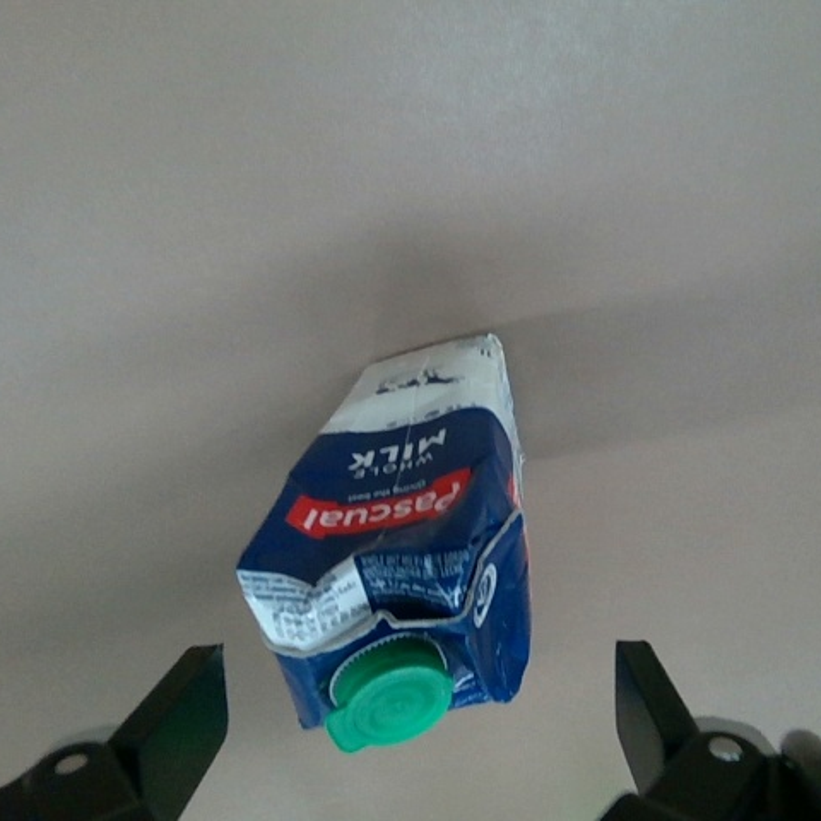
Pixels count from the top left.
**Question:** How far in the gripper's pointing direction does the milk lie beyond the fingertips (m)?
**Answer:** 0.011

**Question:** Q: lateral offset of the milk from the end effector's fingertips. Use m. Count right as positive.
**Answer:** -0.005

